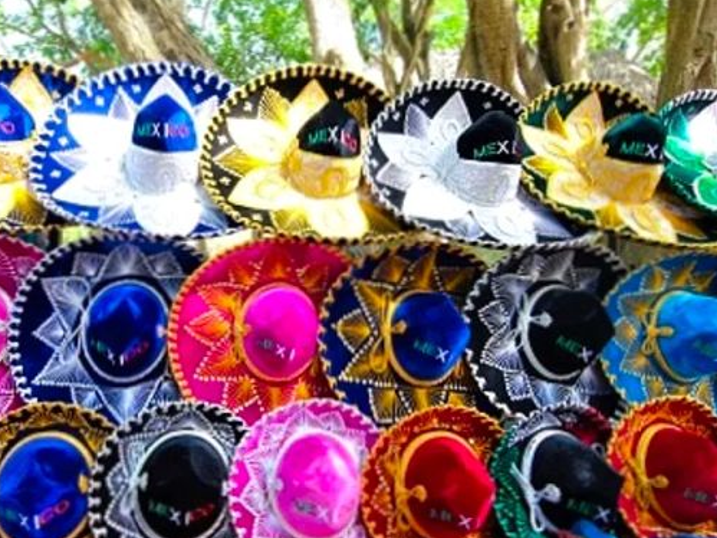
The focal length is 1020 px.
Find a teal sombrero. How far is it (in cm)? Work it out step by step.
Pixel: (678, 333)
Opposite edges: (676, 394), (681, 255)
Size in pixels = sqrt((681 - 676)^2 + (394 - 255)^2) = 139 px
True size ≈ 34.6 cm
Distance = focal length * true size / size in pixels = 1020 * 34.6 / 139 = 253.9 cm
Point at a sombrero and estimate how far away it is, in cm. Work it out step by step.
Pixel: (457, 166)
Opposite edges: (388, 105), (552, 240)
Size in pixels = sqrt((552 - 388)^2 + (240 - 105)^2) = 212 px
True size ≈ 49.6 cm
Distance = focal length * true size / size in pixels = 1020 * 49.6 / 212 = 238.6 cm
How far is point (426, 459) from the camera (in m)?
2.20
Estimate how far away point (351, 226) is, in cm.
228.6
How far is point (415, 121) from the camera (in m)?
2.43
